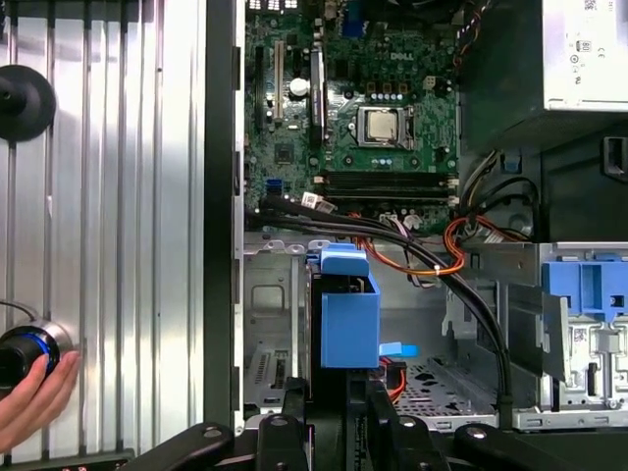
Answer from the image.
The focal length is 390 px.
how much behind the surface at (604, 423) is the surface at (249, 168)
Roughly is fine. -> 128 millimeters.
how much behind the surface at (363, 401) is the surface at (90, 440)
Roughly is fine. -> 295 millimeters.
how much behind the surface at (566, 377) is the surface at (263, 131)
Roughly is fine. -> 164 millimeters.
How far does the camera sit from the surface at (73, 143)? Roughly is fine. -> 430 millimeters.
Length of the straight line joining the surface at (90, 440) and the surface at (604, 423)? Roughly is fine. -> 495 millimeters.
